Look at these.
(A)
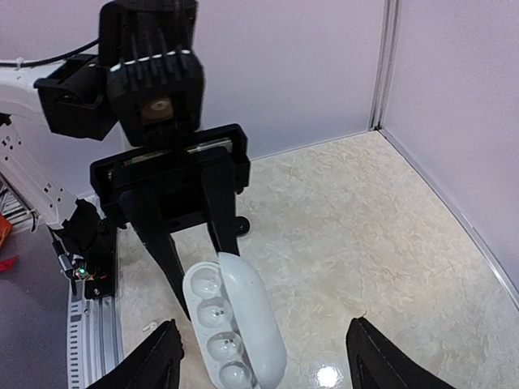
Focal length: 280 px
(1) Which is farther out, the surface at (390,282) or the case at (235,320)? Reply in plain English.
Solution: Given the surface at (390,282) and the case at (235,320), the farther one from the lens is the surface at (390,282).
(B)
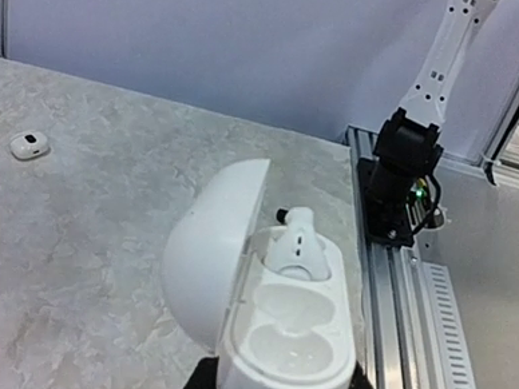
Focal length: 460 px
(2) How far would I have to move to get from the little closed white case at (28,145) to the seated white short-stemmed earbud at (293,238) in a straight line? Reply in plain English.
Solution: The vector from the little closed white case at (28,145) to the seated white short-stemmed earbud at (293,238) has a length of 55.2 cm.
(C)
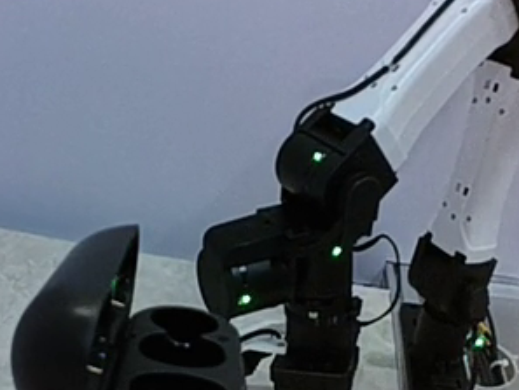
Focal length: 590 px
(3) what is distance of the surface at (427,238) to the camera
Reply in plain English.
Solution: The surface at (427,238) sits 60.2 cm from the camera.
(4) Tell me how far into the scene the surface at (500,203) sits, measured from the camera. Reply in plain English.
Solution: By my estimate, the surface at (500,203) is 55.7 cm from the camera.
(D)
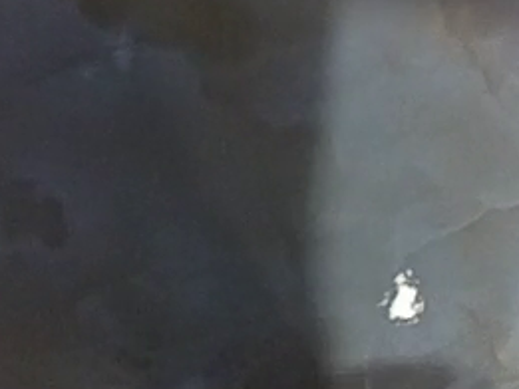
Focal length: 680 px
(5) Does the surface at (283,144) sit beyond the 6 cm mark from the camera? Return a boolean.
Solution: True
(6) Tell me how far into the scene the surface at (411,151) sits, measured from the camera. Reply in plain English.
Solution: The image puts the surface at (411,151) at a depth of 8.0 cm.
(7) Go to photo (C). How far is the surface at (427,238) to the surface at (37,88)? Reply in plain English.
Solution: Taking depth into account, the surface at (427,238) and the surface at (37,88) are 57.8 cm apart.
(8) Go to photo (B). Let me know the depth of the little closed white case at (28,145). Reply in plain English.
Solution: The z-distance from the camera to the little closed white case at (28,145) is 55.0 cm.
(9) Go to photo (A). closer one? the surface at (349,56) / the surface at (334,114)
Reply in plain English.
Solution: Of the two, the surface at (349,56) and the surface at (334,114), the one nearest the camera is the surface at (349,56).
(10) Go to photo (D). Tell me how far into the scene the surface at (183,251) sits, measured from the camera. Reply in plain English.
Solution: The range from the camera to the surface at (183,251) is 8.0 cm.
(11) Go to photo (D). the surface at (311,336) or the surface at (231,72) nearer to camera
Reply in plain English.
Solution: Of the two, the surface at (311,336) and the surface at (231,72), the one nearest the camera is the surface at (231,72).
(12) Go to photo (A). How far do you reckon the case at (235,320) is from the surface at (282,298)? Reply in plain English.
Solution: The case at (235,320) and the surface at (282,298) sit about 34.9 cm from each other.
